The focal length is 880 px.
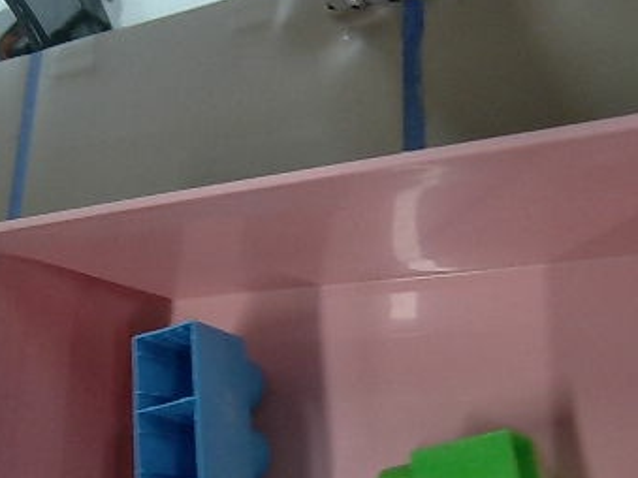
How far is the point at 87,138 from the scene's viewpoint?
490mm

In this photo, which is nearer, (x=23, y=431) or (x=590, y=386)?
(x=590, y=386)

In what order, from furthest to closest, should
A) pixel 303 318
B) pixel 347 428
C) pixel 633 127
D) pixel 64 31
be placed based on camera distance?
pixel 64 31 → pixel 303 318 → pixel 347 428 → pixel 633 127

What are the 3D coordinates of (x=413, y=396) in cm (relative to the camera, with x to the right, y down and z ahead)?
(3.8, 6.4, 35.5)

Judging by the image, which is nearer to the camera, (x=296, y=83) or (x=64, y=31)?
(x=296, y=83)

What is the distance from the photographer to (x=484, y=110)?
1.241ft

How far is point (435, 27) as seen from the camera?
400 mm

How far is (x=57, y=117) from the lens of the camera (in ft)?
1.66

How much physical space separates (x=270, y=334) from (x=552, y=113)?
153 mm

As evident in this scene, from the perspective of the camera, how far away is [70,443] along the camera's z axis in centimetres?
38.9

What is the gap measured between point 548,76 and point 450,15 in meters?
0.06

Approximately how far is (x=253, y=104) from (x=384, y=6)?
0.258 ft

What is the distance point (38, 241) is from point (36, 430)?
0.08m

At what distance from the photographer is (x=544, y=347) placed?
0.34 meters

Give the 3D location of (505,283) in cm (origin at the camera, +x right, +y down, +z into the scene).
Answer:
(7.4, 1.8, 35.0)

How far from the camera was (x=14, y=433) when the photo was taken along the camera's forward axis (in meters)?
0.36

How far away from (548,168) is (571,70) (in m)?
0.11

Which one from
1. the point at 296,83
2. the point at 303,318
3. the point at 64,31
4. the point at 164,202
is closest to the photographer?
the point at 164,202

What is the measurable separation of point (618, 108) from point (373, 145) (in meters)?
0.10

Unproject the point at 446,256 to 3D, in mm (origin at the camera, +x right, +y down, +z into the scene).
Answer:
(50, 7, 346)

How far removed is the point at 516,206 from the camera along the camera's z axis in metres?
0.29

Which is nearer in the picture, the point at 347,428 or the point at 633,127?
the point at 633,127

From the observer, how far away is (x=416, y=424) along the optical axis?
1.153ft
